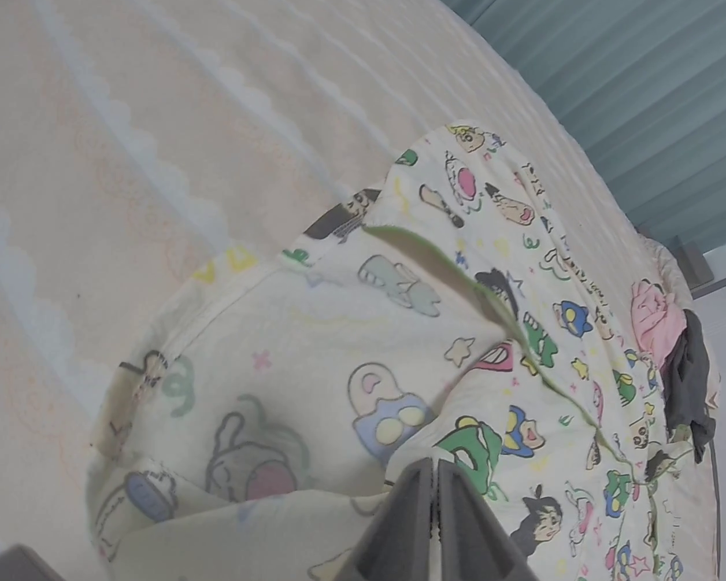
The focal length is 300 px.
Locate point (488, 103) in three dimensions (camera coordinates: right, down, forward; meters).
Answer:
(0.198, -0.327, 0.439)

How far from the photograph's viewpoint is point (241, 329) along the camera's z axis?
0.361 ft

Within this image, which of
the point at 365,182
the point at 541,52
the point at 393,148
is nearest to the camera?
the point at 365,182

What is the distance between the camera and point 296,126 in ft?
0.610

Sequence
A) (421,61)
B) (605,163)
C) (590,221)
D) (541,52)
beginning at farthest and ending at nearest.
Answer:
(605,163), (541,52), (590,221), (421,61)

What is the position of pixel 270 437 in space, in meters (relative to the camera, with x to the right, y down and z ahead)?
(-0.035, 0.051, 0.102)

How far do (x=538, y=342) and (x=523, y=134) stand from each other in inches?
18.27

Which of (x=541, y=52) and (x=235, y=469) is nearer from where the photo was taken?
(x=235, y=469)

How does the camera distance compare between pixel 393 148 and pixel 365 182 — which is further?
pixel 393 148

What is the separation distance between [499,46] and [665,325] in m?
1.356

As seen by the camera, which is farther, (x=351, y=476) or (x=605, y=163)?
(x=605, y=163)

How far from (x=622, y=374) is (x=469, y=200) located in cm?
25.6

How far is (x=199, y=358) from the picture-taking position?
10.1 centimetres

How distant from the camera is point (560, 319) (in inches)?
9.46

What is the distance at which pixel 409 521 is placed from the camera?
6.0cm

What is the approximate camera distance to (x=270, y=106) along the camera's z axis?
7.17 inches

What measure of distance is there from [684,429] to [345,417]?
48.5 cm

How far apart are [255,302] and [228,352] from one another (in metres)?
0.021

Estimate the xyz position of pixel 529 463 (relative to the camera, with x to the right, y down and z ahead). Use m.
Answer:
(0.098, 0.107, 0.147)

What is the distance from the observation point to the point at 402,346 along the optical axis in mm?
139

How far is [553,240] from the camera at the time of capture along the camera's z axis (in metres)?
0.275

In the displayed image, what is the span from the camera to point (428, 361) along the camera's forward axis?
0.143 m

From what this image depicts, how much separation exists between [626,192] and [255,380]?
5.767 feet
